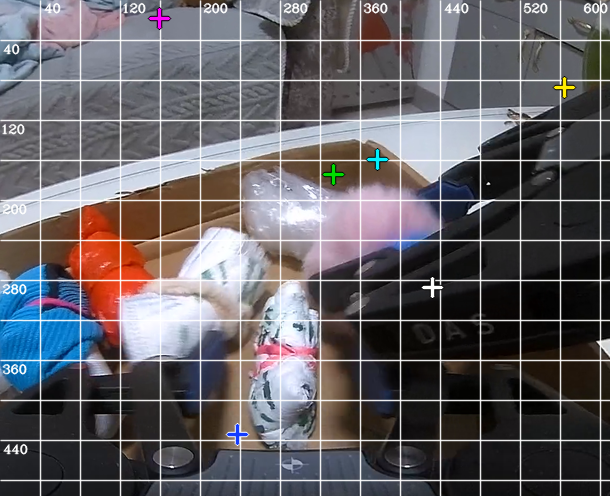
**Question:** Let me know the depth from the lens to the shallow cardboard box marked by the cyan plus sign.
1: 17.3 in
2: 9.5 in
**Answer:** 2

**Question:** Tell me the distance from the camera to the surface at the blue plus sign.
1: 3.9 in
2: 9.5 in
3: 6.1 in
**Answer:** 3

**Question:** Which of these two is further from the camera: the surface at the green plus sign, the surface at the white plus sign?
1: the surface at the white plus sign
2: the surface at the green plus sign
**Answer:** 2

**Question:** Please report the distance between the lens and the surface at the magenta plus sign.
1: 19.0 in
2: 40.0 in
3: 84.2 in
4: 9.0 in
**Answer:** 2

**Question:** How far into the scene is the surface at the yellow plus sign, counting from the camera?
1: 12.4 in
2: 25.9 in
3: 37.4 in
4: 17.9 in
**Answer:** 3

